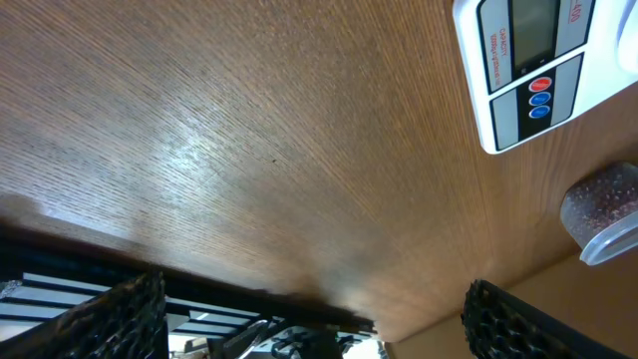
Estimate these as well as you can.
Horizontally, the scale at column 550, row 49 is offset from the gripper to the right.
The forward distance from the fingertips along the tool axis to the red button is fourteen centimetres.
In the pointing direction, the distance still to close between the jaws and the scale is thirteen centimetres.
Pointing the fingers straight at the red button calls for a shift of fourteen centimetres right and four centimetres up.
